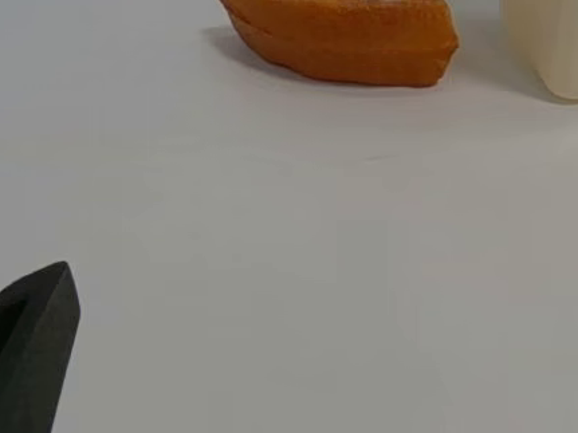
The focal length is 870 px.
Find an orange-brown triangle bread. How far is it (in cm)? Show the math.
Pixel: (339, 36)
Edge pixels: (229, 17), (455, 32)
Apparent size = sqrt((455 - 229)^2 + (32 - 17)^2) = 226 px
Physical size ≈ 10.1 cm
Distance from the camera = focal length * physical size / apparent size = 870 * 10.1 / 226 = 38.9 cm
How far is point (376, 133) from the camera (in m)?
0.348
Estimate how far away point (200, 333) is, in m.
0.266
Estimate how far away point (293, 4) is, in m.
0.356
